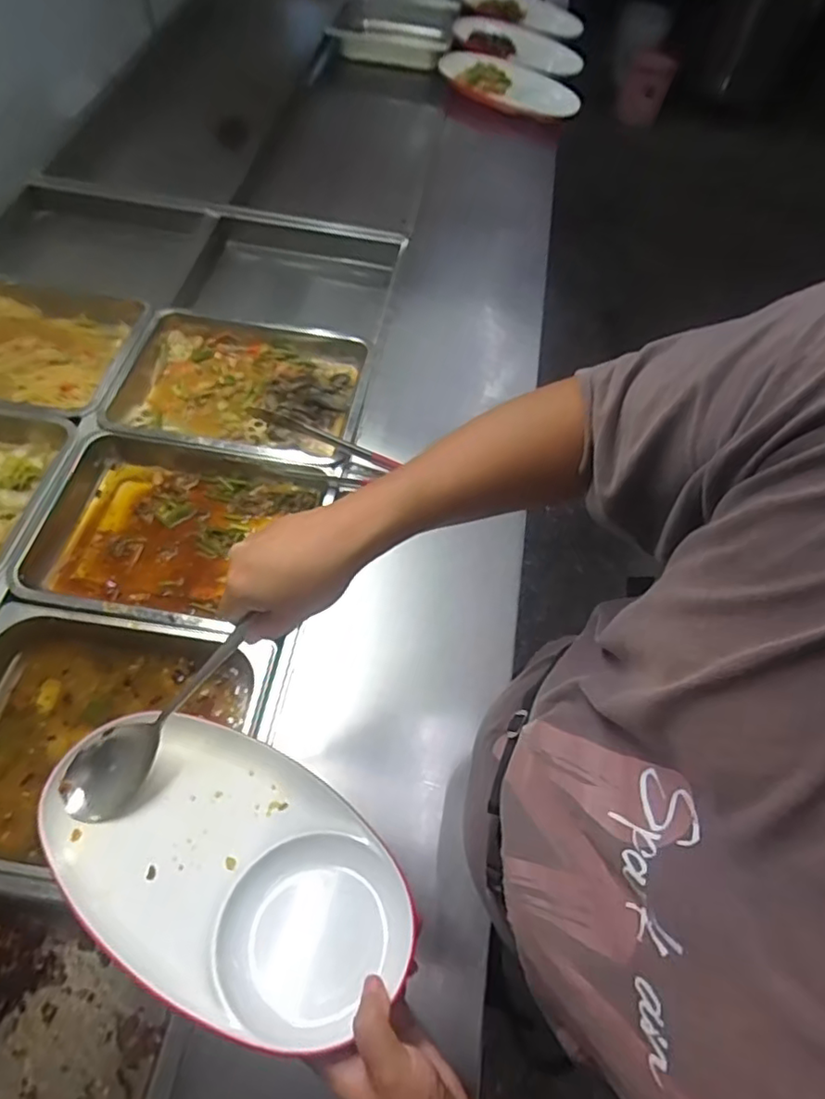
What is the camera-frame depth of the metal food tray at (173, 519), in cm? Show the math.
Opposite edges: (11, 589), (336, 479)
Actual size parallel to the image plane ≈ 44.2 cm
Size in pixels = √((336 - 11)² + (589 - 479)²) = 343 px
Focal length ≈ 610 px
Distance from the camera = focal length · actual size / size in pixels = 610 · 44.2 / 343 = 78.6 cm
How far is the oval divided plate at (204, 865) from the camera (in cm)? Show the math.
Opposite edges: (50, 774), (351, 1038)
Actual size parallel to the image plane ≈ 31.8 cm
Size in pixels = √((351 - 50)² + (1038 - 774)²) = 400 px
Distance from the camera = focal length · actual size / size in pixels = 610 · 31.8 / 400 = 48.5 cm
